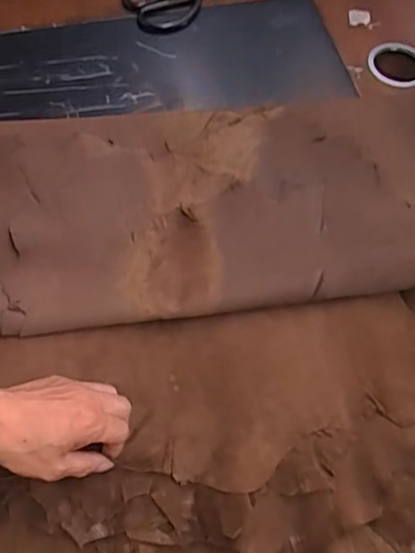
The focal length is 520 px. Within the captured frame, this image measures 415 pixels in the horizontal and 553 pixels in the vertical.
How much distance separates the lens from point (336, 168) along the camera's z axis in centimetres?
64.3

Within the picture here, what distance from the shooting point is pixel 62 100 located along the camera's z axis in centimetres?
75.4

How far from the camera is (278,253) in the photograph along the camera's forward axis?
1.904ft

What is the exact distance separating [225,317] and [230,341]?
0.094ft

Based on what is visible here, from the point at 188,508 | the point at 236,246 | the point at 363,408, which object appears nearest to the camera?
the point at 188,508

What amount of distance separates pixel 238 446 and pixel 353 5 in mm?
769

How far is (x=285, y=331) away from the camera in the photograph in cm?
56.2

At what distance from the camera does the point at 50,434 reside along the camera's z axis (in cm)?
40.9

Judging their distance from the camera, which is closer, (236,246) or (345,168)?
(236,246)

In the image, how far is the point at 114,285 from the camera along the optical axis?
57.4 cm

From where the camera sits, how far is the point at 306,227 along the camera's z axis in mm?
598

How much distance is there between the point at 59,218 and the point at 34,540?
1.073ft

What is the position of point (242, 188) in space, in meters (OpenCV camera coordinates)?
(0.041, -0.102, 0.615)

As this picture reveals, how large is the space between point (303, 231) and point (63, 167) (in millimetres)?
285

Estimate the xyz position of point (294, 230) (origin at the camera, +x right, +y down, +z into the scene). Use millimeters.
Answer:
(98, -51, 595)

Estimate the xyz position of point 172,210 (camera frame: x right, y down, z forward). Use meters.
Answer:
(-0.041, -0.076, 0.610)

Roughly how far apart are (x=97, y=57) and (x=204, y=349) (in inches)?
19.61

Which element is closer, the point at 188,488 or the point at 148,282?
the point at 188,488

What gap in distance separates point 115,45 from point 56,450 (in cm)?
63.0

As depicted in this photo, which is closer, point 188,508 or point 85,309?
point 188,508

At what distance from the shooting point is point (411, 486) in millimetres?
507

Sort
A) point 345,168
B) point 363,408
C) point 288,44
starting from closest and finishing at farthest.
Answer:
point 363,408
point 345,168
point 288,44

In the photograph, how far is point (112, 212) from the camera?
598mm
